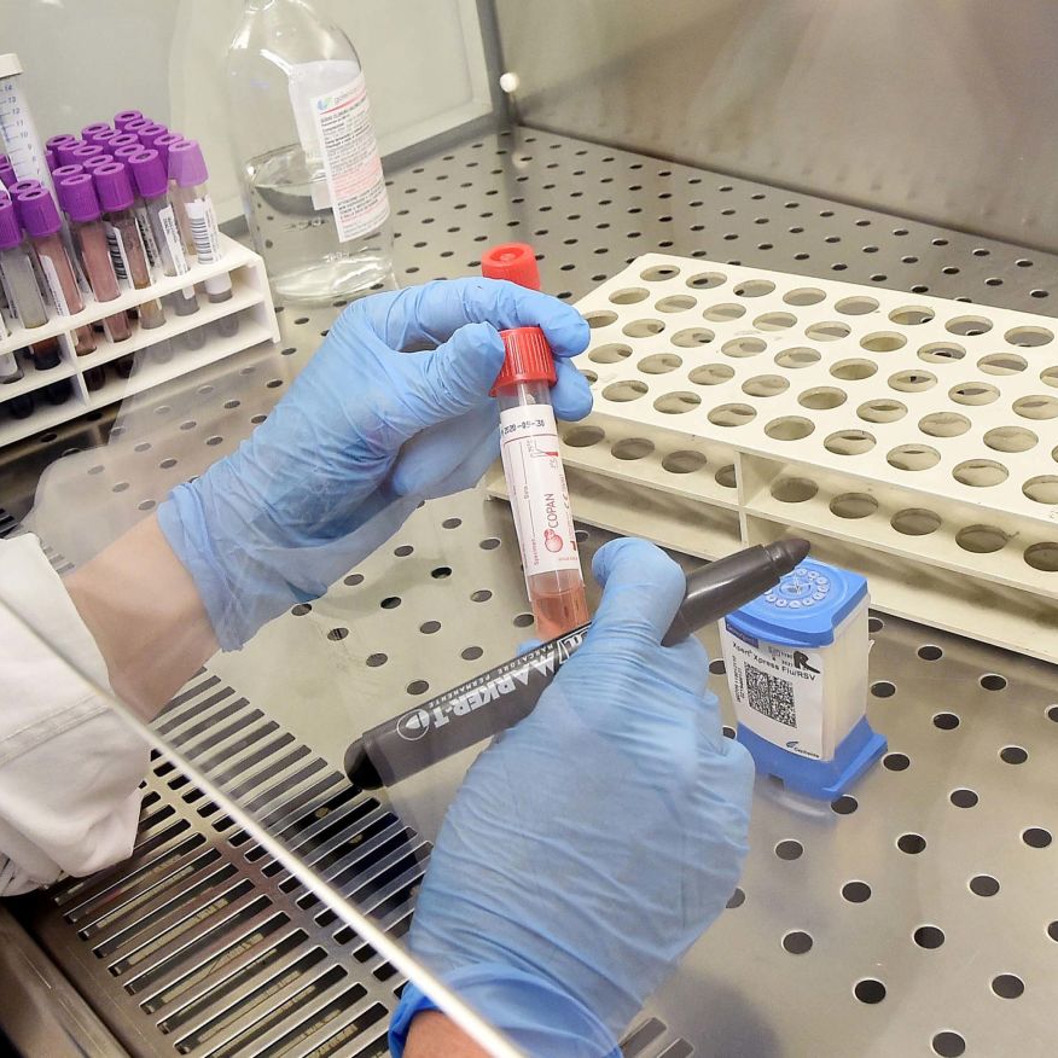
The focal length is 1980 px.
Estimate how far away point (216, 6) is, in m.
0.68
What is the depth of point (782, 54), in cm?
78.5
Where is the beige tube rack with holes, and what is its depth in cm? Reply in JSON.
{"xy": [904, 446], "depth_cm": 62.3}
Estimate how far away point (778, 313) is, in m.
0.69
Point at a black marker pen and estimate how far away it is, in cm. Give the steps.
Location: (538, 672)
Edge pixels: (347, 773), (806, 541)
Size in the image = sqrt((806 - 347)**2 + (773 - 541)**2) = 514 px
Physical size ~ 12.8 cm
Depth = focal length * physical size / size in the image = 1980 * 12.8 / 514 = 49.3 cm
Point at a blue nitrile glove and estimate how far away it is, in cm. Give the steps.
Location: (359, 446)
Edge pixels: (198, 585), (545, 294)
Size in the image = sqrt((545 - 198)**2 + (585 - 294)**2) = 453 px
Physical size ~ 13.7 cm
Depth = focal length * physical size / size in the image = 1980 * 13.7 / 453 = 59.9 cm
